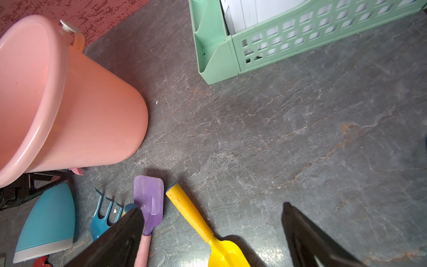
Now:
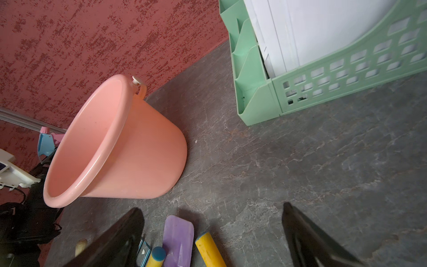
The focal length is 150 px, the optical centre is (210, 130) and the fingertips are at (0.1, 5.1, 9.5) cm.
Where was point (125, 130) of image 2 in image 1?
[67, 94]
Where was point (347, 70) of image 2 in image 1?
[296, 31]
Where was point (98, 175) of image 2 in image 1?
[44, 147]
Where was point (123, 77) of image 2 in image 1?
[46, 21]
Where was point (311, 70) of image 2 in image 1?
[267, 29]
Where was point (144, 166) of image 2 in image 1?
[100, 133]
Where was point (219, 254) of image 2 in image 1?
[188, 198]
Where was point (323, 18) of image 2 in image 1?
out of view
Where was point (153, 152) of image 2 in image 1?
[108, 116]
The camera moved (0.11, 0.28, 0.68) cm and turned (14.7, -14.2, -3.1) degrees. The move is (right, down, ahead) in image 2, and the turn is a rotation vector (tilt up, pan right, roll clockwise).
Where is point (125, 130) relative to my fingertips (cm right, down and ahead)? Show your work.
In image 1: (67, 94)
Lens distortion: small
Without the rotation = (67, 94) rotated by (-14.7, 14.2, 3.1) degrees = (129, 131)
Parallax in x = 129 - 125 = 4 px, too small to triangulate
Depth ≈ 20.9 cm
Right of the camera = (x - centre x) × depth / focal length = (125 - 210) × 20.9 / 150 = -11.8 cm
Down from the camera = (y - centre y) × depth / focal length = (130 - 130) × 20.9 / 150 = 0.0 cm
Offset = (right, down, depth) - fingertips = (-11.8, 0.0, 20.9) - (0.1, 5.1, 9.5) = (-11.9, -5.1, 11.4) cm
Between the fingers? no
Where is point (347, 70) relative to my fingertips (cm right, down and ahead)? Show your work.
In image 1: (296, 31)
Lens distortion: small
Without the rotation = (296, 31) rotated by (-14.7, 14.2, 3.1) degrees = (343, 72)
Parallax in x = 343 - 347 = -4 px, too small to triangulate
Depth ≈ 19.2 cm
Right of the camera ≈ 17.7 cm
Down from the camera ≈ -7.2 cm
Offset = (right, down, depth) - fingertips = (17.7, -7.2, 19.2) - (0.1, 5.1, 9.5) = (17.6, -12.3, 9.7) cm
Between the fingers? no
